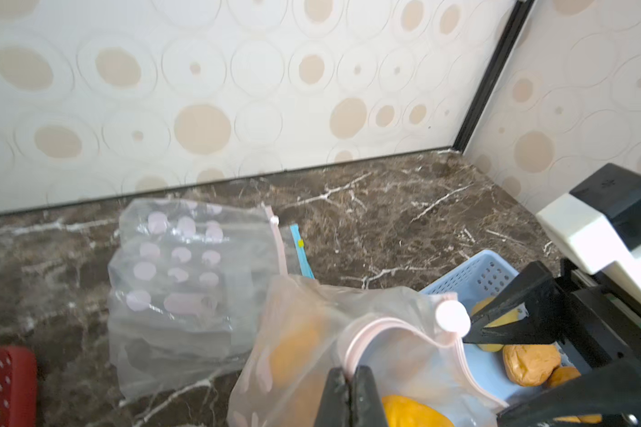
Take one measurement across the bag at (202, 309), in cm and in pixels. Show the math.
Real size: about 25.0 cm
Opposite edges: (201, 378), (206, 203)
Size in pixels = sqrt((206 - 201)^2 + (378 - 203)^2) = 175 px
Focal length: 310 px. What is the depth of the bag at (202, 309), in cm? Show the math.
Distance from the camera = focal length * real size / size in pixels = 310 * 25.0 / 175 = 44.3 cm
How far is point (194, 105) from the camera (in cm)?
57.6
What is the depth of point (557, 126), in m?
0.768
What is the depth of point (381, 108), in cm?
79.6
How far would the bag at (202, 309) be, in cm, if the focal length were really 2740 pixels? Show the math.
Distance from the camera = focal length * real size / size in pixels = 2740 * 25.0 / 175 = 391.4 cm
